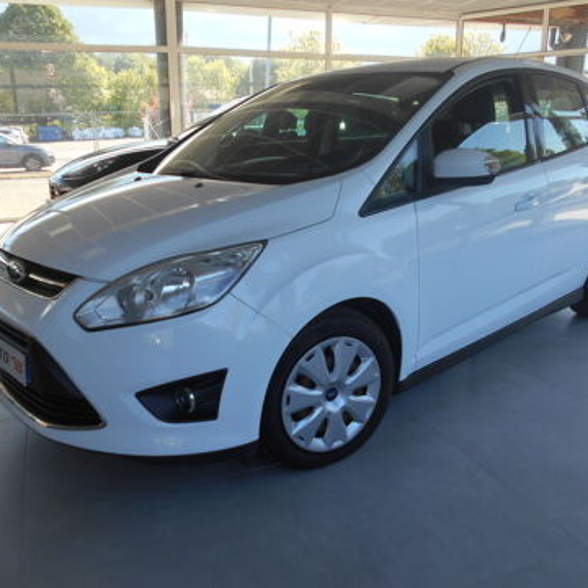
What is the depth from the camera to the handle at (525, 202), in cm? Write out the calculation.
Edge pixels: (514, 206), (539, 198)
Actual size parallel to the image plane ≈ 12.2 cm
Size in pixels = √((539 − 514)² + (206 − 198)²) = 26 px
Focal length ≈ 590 px
Distance = focal length × actual size ÷ size in pixels = 590 × 12.2 ÷ 26 = 276.8 cm
